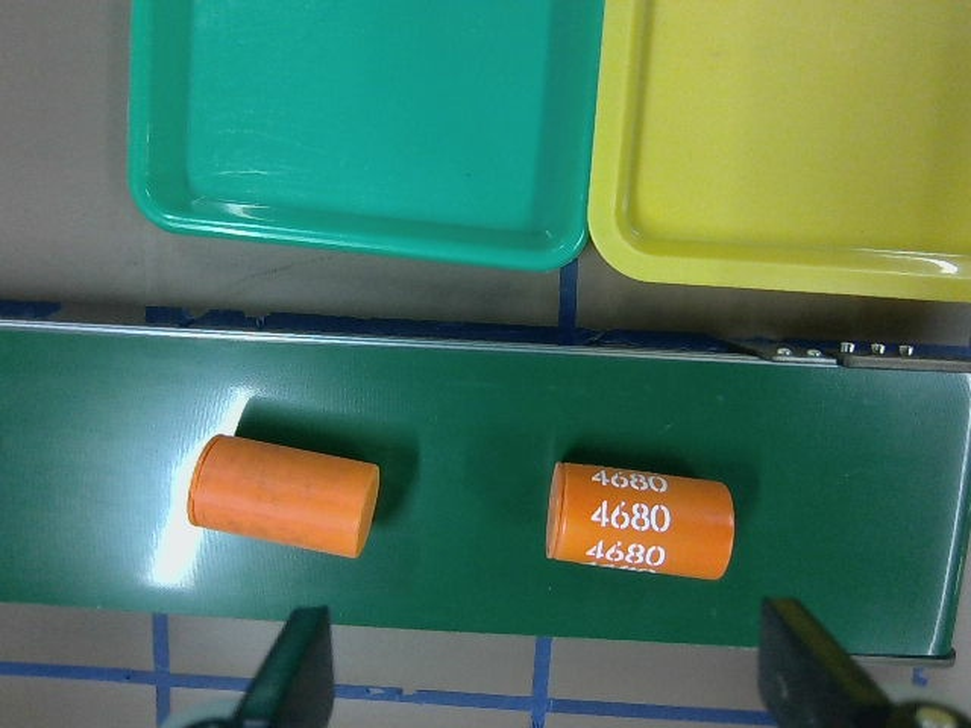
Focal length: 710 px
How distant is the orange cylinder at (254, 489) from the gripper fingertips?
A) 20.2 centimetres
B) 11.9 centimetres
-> A
